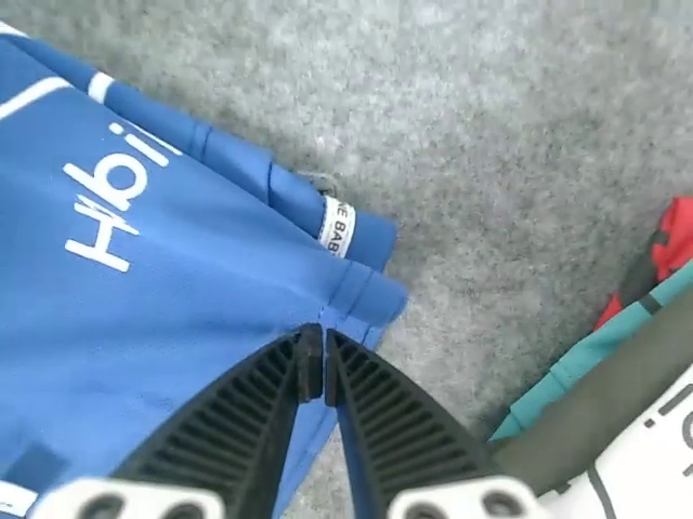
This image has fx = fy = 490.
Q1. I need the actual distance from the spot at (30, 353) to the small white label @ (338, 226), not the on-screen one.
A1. 3.8 inches.

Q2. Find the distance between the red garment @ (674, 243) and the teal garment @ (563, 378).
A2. 2.3 inches.

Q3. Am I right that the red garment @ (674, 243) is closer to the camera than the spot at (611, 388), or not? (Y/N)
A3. N.

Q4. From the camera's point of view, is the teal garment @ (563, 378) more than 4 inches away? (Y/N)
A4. Y.

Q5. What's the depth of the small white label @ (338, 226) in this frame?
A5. 6.2 inches.

